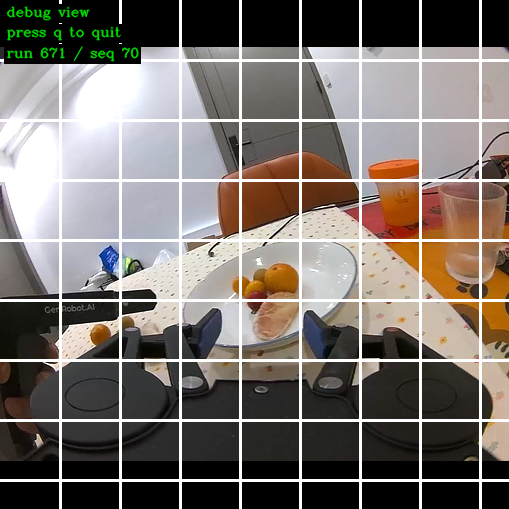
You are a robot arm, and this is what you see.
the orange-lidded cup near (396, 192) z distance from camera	340 millimetres
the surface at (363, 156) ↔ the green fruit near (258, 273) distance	1392 millimetres
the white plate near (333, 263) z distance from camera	278 millimetres
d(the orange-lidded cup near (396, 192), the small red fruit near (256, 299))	289 millimetres
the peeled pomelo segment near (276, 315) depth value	234 millimetres
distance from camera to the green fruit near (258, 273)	315 millimetres
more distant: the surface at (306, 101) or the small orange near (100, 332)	The surface at (306, 101)
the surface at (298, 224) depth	520 millimetres
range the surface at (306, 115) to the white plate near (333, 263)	1625 millimetres
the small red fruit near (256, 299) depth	267 millimetres
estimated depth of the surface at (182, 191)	1702 millimetres
